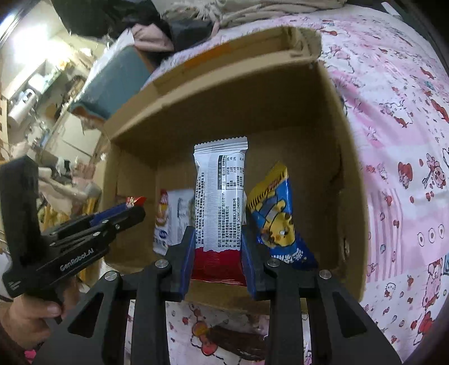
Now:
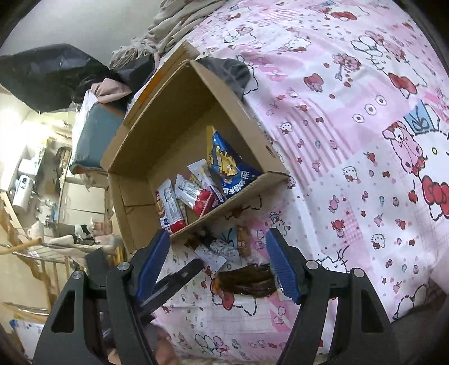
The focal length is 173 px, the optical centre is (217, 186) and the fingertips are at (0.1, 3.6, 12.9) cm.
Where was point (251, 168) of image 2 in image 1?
[307, 250]
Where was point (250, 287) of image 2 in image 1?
[242, 350]
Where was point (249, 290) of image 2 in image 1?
[240, 352]
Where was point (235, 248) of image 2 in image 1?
[244, 314]
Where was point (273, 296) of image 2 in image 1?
[260, 362]
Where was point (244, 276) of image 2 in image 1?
[241, 340]
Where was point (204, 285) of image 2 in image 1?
[186, 321]
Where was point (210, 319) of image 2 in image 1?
[180, 354]
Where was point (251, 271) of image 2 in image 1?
[251, 339]
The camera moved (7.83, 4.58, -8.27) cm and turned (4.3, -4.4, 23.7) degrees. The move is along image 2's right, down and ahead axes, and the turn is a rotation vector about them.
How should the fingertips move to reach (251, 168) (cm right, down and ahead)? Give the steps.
Match in image 1: (307, 250)
Lens distortion: too large to triangulate
Estimated depth ≈ 21.3 cm
Right of the camera = (x - centre x) × depth / focal length = (251 - 217) × 21.3 / 173 = 4.2 cm
Down from the camera = (y - centre y) × depth / focal length = (168 - 186) × 21.3 / 173 = -2.2 cm
From the fingertips = (right, down, depth) - fingertips = (4.2, -2.2, 21.3) - (0.1, 3.6, 12.9) = (4.1, -5.8, 8.4) cm
If I closed now, would that point be between the fingertips? no
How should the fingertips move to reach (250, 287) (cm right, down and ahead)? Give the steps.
Match in image 1: (242, 350)
Lens distortion: too large to triangulate
Estimated depth ≈ 20.4 cm
Right of the camera ≈ 4.5 cm
Down from the camera ≈ 13.6 cm
From the fingertips = (right, down, depth) - fingertips = (4.5, 13.6, 20.4) - (0.1, 3.6, 12.9) = (4.4, 10.0, 7.5) cm
If I closed now, would that point be between the fingertips? no
